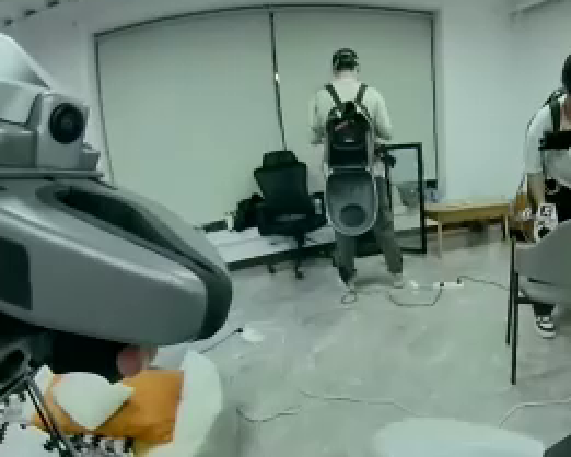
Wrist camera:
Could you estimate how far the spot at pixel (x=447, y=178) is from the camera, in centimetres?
Estimated at 360.1 cm.
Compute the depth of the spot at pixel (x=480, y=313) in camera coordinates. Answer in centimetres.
Around 175.8 cm.
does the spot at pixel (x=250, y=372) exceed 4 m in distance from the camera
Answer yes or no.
No
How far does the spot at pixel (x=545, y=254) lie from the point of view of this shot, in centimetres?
Roughly 91.3 cm.
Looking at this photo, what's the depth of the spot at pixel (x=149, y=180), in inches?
144.4 in from the camera.
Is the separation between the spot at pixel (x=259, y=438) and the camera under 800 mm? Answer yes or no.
No
